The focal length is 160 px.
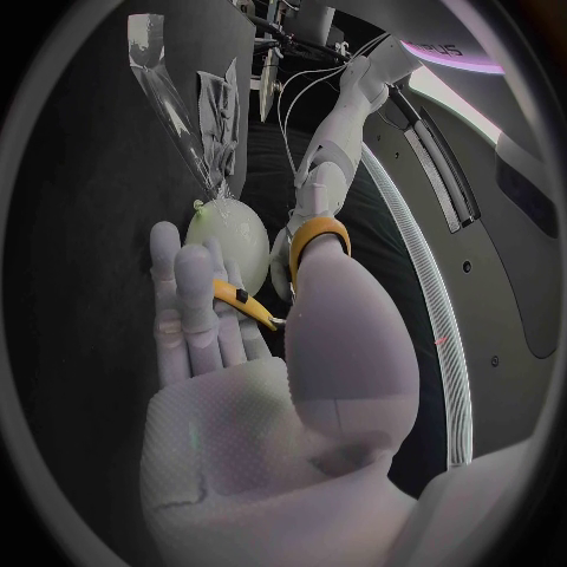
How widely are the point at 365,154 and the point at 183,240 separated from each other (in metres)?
2.70

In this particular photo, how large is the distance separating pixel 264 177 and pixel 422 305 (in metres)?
1.73

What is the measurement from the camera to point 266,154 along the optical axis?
1532mm

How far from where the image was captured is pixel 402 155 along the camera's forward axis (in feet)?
4.34

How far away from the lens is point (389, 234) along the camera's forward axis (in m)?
1.40

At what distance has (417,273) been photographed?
122.8 cm

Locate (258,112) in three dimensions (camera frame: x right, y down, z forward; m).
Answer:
(-0.315, -2.070, 1.892)

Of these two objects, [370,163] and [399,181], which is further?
[370,163]

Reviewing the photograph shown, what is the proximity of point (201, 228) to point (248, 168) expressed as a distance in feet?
4.60

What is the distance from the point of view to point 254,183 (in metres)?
1.25

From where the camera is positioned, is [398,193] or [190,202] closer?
[190,202]

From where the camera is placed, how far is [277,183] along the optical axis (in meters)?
1.30

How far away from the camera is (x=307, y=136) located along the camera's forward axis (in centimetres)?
204.0

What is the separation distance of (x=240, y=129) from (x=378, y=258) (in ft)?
4.18

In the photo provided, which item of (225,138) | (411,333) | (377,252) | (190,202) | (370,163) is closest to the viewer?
(190,202)

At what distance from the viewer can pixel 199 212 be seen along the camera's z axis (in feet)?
0.66

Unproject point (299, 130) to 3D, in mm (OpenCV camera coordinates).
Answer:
(329, -1953, 2105)
